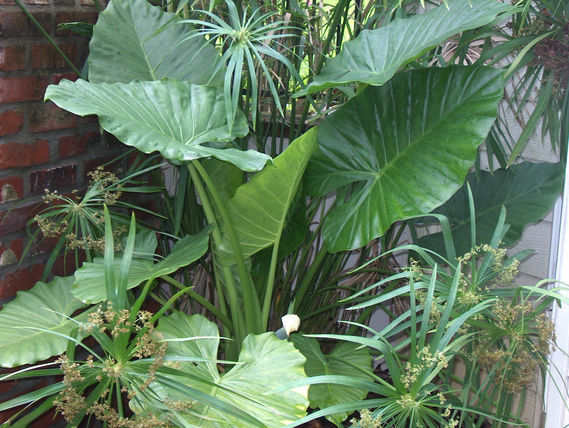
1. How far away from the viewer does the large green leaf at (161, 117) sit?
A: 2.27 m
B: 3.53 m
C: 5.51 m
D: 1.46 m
D: 1.46 m
